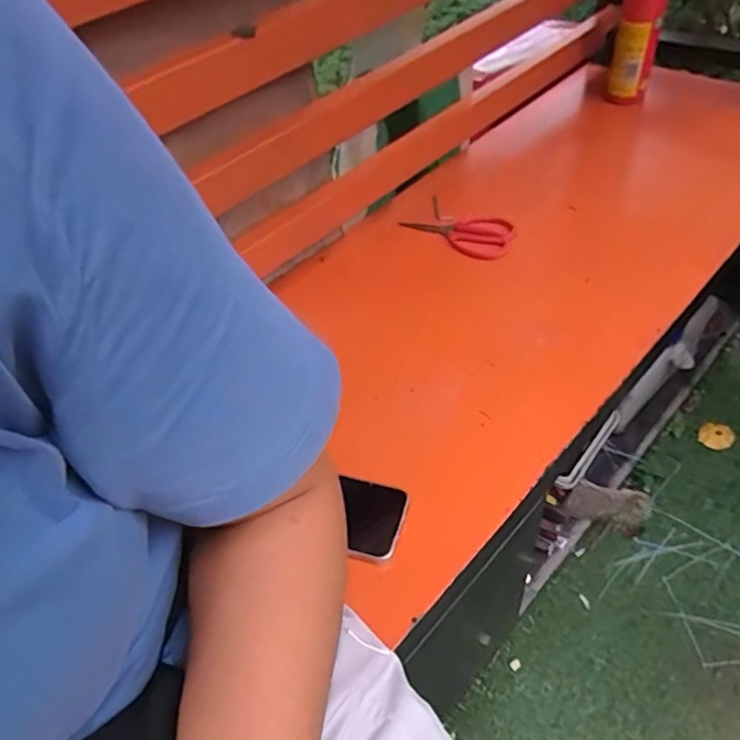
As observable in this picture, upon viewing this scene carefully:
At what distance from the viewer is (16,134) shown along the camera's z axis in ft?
0.51

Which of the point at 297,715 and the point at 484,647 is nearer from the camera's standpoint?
the point at 297,715

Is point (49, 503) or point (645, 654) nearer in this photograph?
point (49, 503)

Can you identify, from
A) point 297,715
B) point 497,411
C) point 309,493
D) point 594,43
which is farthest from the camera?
point 594,43

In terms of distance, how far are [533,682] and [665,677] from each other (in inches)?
7.59

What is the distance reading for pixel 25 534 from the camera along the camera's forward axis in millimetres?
184

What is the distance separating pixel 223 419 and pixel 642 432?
40.85 inches

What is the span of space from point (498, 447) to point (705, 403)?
741 millimetres

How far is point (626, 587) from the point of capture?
0.97 meters

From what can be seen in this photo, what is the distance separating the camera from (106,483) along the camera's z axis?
211 mm

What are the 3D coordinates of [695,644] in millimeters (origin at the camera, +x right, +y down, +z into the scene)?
(493, 416, 900)

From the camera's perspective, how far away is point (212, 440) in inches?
9.21

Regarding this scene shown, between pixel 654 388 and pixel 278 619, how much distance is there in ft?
3.23

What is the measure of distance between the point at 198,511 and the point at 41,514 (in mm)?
67

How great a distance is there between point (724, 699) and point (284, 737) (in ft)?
2.88

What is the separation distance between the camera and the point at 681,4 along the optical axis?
1.97 m

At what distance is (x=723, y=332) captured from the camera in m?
1.21

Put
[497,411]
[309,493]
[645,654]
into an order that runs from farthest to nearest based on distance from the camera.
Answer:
[645,654]
[497,411]
[309,493]

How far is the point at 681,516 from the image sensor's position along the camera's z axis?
40.60 inches

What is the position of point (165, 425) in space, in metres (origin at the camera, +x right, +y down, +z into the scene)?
(-0.075, 0.020, 0.218)

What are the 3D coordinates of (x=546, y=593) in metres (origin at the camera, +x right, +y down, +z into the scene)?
(0.288, 0.366, 0.971)

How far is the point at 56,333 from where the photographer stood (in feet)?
0.54

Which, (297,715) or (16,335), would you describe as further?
(297,715)
